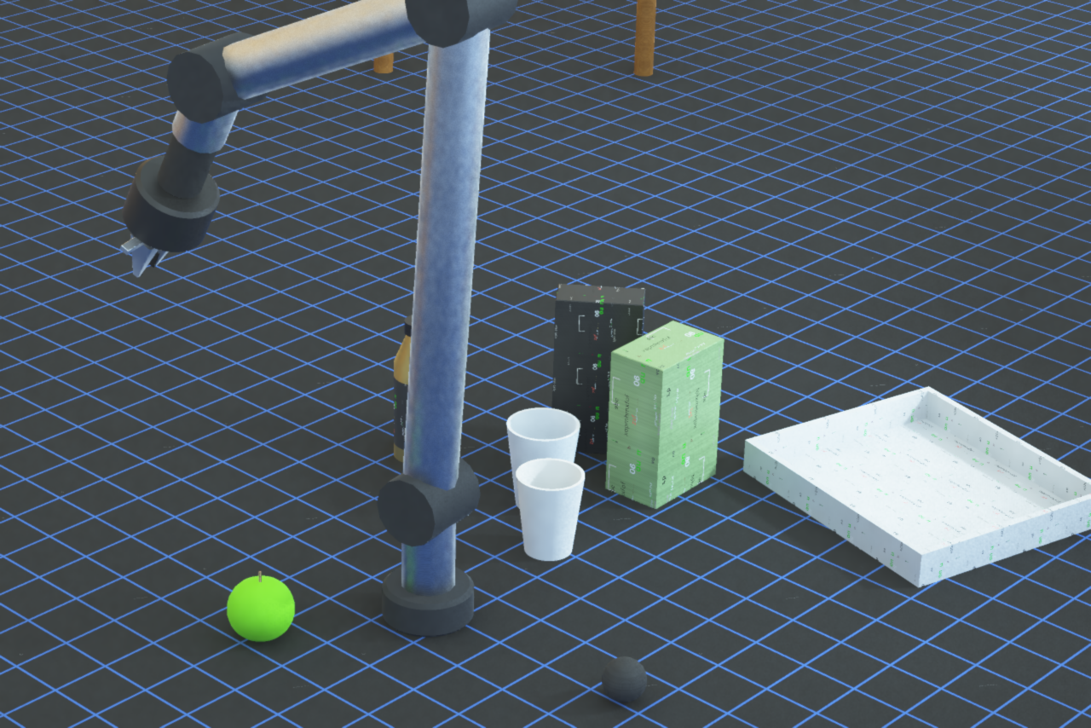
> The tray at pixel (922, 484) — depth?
I'd say 8.7 feet.
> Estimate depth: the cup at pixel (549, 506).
The camera is 8.1 feet from the cup at pixel (549, 506).
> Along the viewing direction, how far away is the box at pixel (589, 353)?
Roughly 8.7 feet.
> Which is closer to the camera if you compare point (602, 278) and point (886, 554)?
Point (886, 554).
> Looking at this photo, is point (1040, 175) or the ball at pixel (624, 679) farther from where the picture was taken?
My answer is point (1040, 175).
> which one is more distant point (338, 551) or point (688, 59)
The farther one is point (688, 59).
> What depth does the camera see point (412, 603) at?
7.7 feet.
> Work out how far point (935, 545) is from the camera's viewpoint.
Depth: 8.3 feet.
